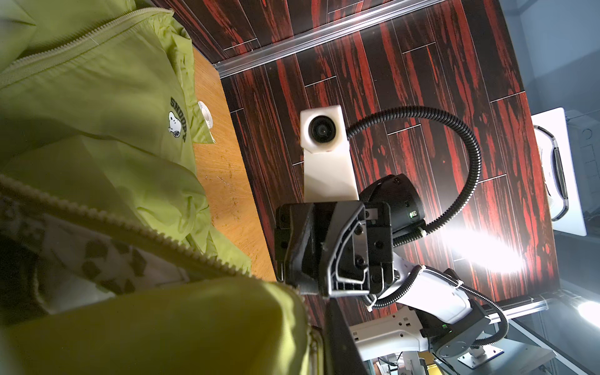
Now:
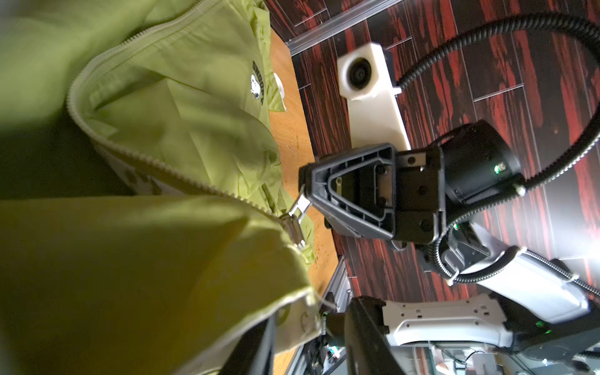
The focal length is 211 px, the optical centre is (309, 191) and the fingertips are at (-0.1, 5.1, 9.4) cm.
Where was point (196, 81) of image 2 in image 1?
[90, 126]
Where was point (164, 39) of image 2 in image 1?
[38, 75]
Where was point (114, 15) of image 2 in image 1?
out of view
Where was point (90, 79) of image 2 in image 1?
out of view
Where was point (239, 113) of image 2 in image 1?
[154, 160]
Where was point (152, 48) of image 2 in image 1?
[18, 87]
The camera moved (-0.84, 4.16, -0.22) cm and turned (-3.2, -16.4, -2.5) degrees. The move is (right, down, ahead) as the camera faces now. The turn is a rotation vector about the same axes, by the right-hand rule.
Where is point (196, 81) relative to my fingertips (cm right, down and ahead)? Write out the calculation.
Same point in image 1: (90, 126)
Lens distortion: small, but non-square pixels can throw off triangulation
Depth by eye ≈ 22.7 cm
Right of the camera ≈ -12.3 cm
Down from the camera ≈ -11.1 cm
From the fingertips = (right, down, depth) - fingertips = (-12.3, -11.1, 22.7) - (-0.1, 5.1, 9.4) = (-12.2, -16.2, 13.3) cm
Would the fingertips close on that exact spot? no
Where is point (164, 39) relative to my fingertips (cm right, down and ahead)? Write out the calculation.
Same point in image 1: (38, 75)
Lens distortion: small
Without the rotation = (38, 75) rotated by (3.2, 16.4, 2.5) degrees = (157, 82)
Shift in y = 82 - 39 = 43 px
Pixels from centre = 82 - 191 = -109 px
Depth = (focal length * move down - pixels from centre * move ahead) / shift = (211 * 4.16 - (-109) * (-0.22)) / 43 = (877.76 - 23.98) / 43 = 853.78 / 43 = 19.9 cm
Right of the camera ≈ -13.7 cm
Down from the camera ≈ -13.4 cm
From the fingertips = (right, down, depth) - fingertips = (-13.7, -13.4, 19.9) - (-0.1, 5.1, 9.4) = (-13.6, -18.5, 10.5) cm
Would the fingertips close on that exact spot? no
